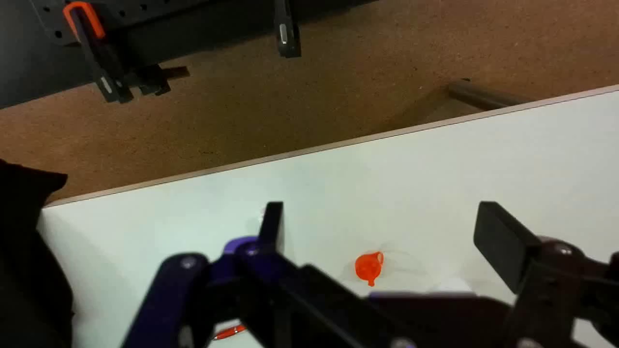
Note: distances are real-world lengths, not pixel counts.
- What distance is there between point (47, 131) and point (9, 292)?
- 44.8 in
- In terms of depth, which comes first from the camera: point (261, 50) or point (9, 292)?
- point (9, 292)
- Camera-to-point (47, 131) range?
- 55.8 in
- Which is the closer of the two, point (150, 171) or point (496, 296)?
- point (496, 296)
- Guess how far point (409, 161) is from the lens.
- 20.7 in
